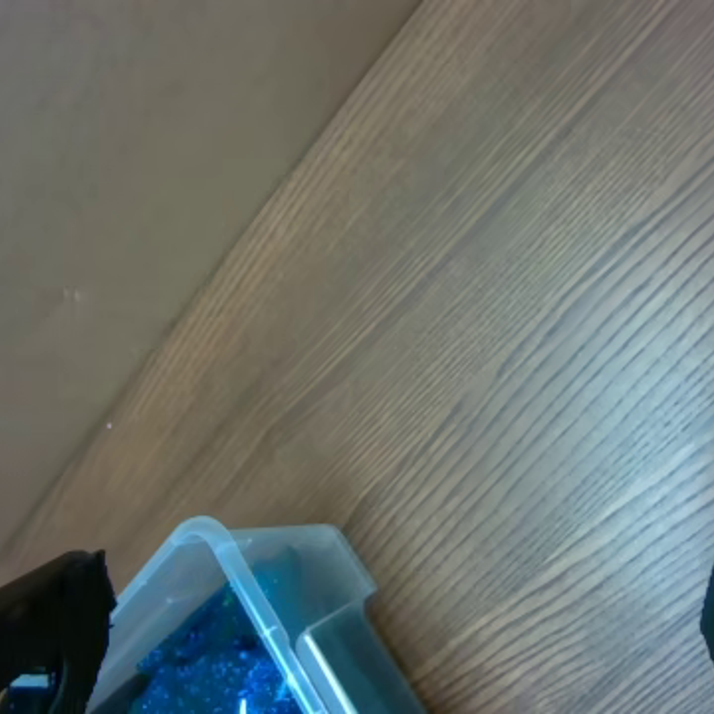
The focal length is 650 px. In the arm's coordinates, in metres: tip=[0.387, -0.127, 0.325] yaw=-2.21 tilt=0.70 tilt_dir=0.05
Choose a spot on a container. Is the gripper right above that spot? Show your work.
Container: at (254, 576)
Going straight down, the gripper lands at: (668, 460)
Gap right in the picture ≈ -0.214 m
Gap up in the picture ≈ -0.068 m
Picture right, in the arm's axes = (cos(yaw), sin(yaw)) = (cos(-2.21), sin(-2.21)) = (-0.597, -0.803)
Picture up, in the arm's axes = (-sin(yaw), cos(yaw)) = (0.803, -0.597)
Move = gap right × picture right + gap up × picture up = -0.214 × (-0.597, -0.803) + (-0.068) × (0.803, -0.597) = (0.073, 0.212) m
Target = tip + move = (0.387, -0.127) + (0.073, 0.212) = (0.460, 0.085) m
Length of the move = √(0.073² + 0.212²) = 0.224 m
Lined up (within 0.02 m)? 0.224 ≥ 0.02, so no
